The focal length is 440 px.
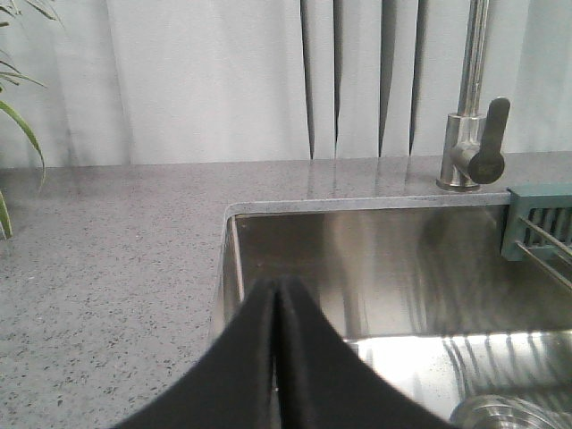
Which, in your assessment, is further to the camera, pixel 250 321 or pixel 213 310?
pixel 213 310

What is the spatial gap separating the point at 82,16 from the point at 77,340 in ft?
1.470

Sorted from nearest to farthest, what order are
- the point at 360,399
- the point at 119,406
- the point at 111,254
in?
the point at 360,399 < the point at 119,406 < the point at 111,254

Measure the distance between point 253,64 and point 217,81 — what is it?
0.180 feet

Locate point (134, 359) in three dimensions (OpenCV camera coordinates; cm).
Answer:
(-8.2, 9.8, 26.3)

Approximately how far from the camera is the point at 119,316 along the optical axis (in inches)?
11.92

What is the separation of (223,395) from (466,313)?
576 millimetres

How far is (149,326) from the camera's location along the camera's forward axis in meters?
0.292

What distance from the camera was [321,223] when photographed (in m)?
0.509

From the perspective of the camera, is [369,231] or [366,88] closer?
[369,231]

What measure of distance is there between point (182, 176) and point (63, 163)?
0.186m

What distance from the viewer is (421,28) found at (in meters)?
0.595

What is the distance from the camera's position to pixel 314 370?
72mm

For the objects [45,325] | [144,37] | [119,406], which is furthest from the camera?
[144,37]

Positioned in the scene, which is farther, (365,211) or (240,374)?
(365,211)

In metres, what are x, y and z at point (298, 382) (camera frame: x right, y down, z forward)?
(0.004, 0.029, 0.068)

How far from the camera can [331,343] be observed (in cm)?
8.1

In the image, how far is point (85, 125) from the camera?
2.024 feet

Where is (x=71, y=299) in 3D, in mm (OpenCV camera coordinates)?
(-146, 76, 323)

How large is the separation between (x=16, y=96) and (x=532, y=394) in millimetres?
747

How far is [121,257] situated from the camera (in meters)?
0.381

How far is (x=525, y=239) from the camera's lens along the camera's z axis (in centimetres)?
51.0

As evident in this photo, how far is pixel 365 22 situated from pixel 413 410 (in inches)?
23.05
